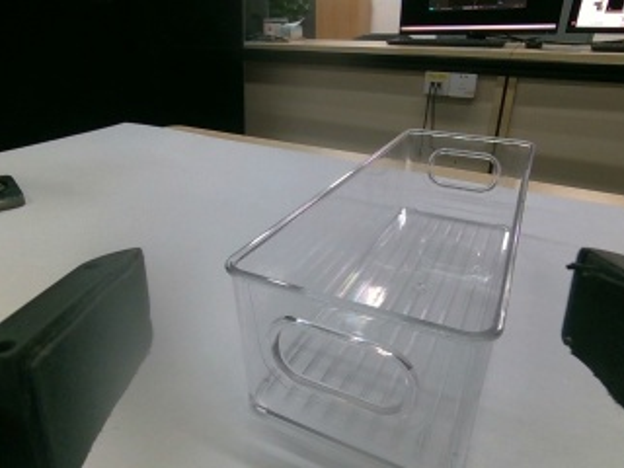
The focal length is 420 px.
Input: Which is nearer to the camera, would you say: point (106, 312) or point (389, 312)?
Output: I'd say point (106, 312).
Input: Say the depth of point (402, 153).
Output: Estimated at 34.6 centimetres.
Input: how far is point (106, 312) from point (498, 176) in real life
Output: About 31.9 centimetres apart.
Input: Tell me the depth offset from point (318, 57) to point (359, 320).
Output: -136.0 centimetres, approximately.
